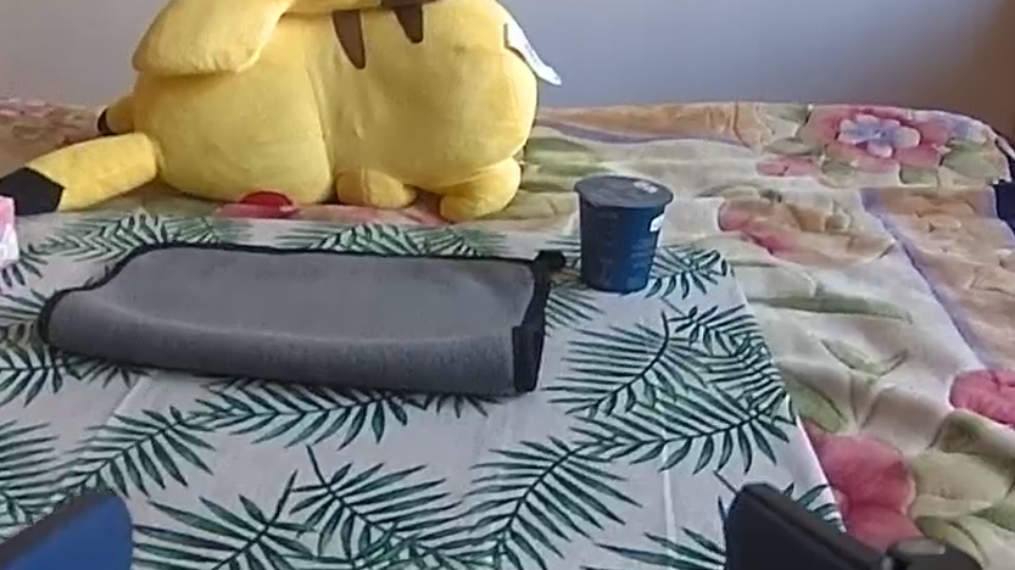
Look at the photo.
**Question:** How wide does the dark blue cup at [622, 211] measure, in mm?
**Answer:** 51 mm.

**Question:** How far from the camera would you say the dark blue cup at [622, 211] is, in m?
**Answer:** 0.560 m.

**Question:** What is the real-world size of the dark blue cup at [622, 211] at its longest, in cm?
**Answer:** 7.7 cm.

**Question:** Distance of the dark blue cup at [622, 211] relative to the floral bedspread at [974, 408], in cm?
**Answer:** 25.6 cm.

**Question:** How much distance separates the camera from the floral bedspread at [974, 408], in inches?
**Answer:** 18.7 in.

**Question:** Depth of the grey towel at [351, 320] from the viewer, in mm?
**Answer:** 509 mm.

